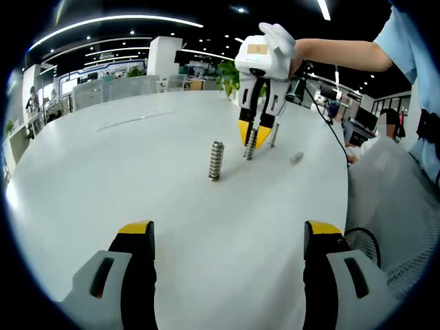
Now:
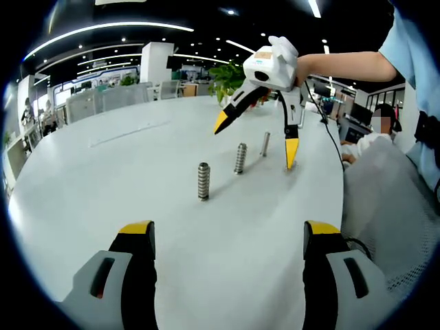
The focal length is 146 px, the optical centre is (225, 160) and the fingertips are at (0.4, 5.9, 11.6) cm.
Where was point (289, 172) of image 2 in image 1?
[296, 163]
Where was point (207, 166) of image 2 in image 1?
[222, 144]
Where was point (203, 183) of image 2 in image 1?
[215, 162]
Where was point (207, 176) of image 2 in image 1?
[221, 155]
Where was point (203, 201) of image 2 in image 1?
[214, 182]
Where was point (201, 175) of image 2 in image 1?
[215, 153]
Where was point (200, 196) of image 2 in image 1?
[211, 176]
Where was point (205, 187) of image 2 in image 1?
[218, 166]
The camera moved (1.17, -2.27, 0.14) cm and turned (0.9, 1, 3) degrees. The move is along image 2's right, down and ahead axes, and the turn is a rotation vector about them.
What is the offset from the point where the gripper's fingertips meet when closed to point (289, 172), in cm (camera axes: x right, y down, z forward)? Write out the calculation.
Match in image 1: (296, 163)
Lens distortion: too large to triangulate
Depth by eye ≈ 29.2 cm
Right of the camera ≈ 13.7 cm
Down from the camera ≈ 2.5 cm
From the fingertips = (right, down, depth) - fingertips = (13.7, 2.5, 29.2) - (0.4, 5.9, 11.6) = (13.3, -3.4, 17.6) cm
If I closed now, would that point be between the fingertips? no
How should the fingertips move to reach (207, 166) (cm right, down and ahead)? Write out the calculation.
Match in image 1: (222, 144)
Lens distortion: small
Without the rotation = (222, 144) rotated by (-0.9, -1, -3) degrees = (219, 147)
Parallax in y = 147 - 166 = -19 px
Pixels from centre = 147 - 160 = -13 px
Depth = (focal length × move down - pixels from centre × move ahead) / parallax = (146 × (-2.27) - (-13) × 0.14) / (-19) = (-331.42 - (-1.82)) / (-19) = -329.6 / (-19) = 17.3 cm
Right of the camera = (x - centre x) × depth / focal length = (207 - 225) × 17.3 / 146 = -2.1 cm
Down from the camera = (y - centre y) × depth / focal length = (166 - 160) × 17.3 / 146 = 0.7 cm
From the fingertips = (right, down, depth) - fingertips = (-2.1, 0.7, 17.3) - (0.4, 5.9, 11.6) = (-2.5, -5.2, 5.7) cm
If I closed now, would that point be between the fingertips? no
